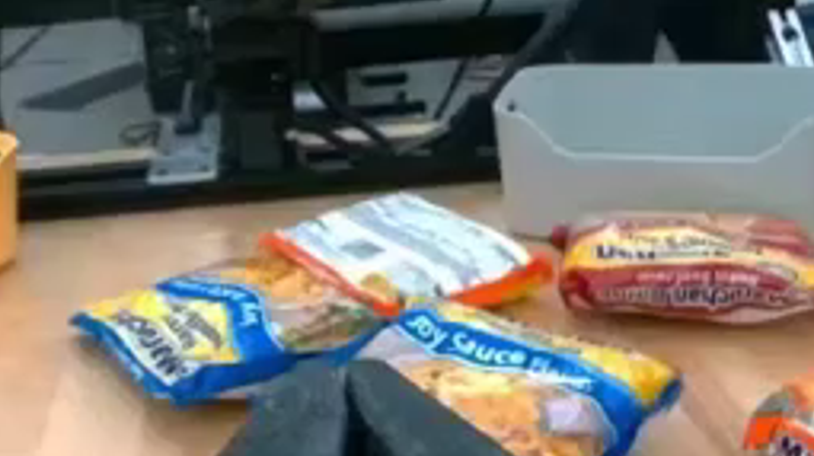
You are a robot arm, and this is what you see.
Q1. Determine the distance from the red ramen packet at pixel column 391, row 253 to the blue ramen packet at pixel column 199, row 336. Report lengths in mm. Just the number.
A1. 134

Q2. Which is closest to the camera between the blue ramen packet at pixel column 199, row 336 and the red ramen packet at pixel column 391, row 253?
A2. blue ramen packet

